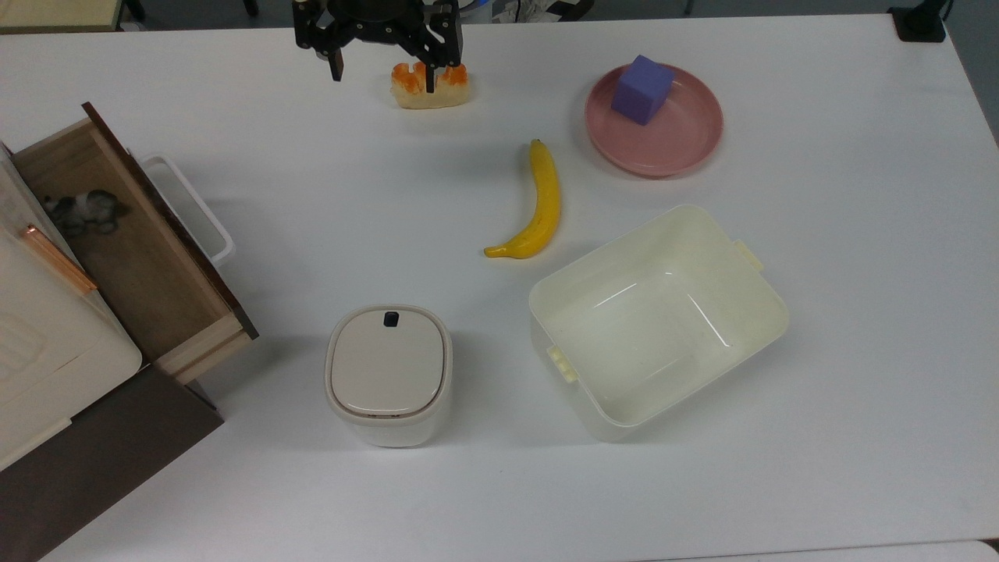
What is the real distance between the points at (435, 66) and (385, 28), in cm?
6.6
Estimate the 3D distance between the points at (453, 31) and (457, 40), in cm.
3.5
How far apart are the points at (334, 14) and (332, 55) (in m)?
0.056
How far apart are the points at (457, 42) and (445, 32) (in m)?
0.040
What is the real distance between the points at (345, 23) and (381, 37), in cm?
3.3
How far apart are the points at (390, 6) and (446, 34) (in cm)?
6.4
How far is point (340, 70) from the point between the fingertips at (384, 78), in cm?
4.3
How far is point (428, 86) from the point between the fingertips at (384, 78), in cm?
4.9
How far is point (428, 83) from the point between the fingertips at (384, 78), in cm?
4.9
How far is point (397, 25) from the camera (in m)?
0.609
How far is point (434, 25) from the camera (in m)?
0.614
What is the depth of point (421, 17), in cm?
60.4
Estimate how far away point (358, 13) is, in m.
0.566
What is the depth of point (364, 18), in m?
0.570
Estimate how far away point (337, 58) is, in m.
0.669
